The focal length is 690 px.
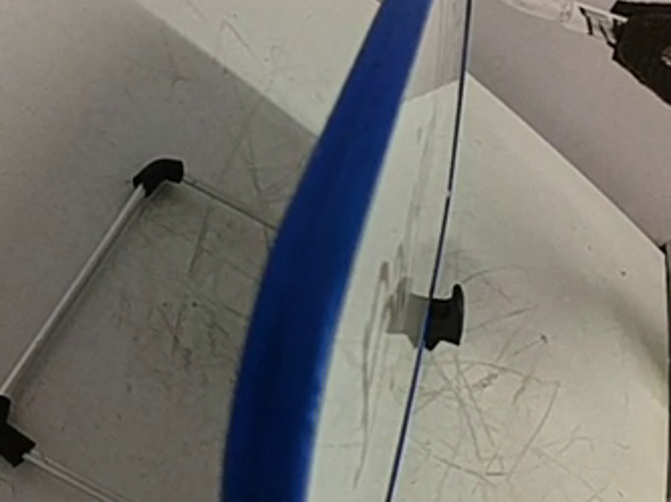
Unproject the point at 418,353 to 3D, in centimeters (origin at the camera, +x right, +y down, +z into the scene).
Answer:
(4.1, 5.0, 33.3)

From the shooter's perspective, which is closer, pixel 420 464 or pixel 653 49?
pixel 653 49

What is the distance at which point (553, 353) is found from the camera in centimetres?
40.3

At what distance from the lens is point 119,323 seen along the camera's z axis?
258mm

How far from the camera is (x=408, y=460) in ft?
0.98

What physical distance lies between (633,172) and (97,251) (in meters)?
0.49

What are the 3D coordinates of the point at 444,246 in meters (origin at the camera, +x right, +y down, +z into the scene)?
(0.064, -0.002, 0.401)

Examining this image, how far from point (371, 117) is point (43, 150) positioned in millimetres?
264

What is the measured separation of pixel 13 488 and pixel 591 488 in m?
0.30

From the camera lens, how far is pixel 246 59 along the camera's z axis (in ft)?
1.32

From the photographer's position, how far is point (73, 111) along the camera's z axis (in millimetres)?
305

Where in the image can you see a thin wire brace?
(67, 299)

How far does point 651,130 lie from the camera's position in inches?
22.04

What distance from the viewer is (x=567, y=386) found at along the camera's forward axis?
39.3 cm

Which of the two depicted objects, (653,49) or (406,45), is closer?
(406,45)

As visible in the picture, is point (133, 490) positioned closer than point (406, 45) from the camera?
No

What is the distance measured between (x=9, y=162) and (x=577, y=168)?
1.621 feet

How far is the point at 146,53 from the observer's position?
35.7 cm
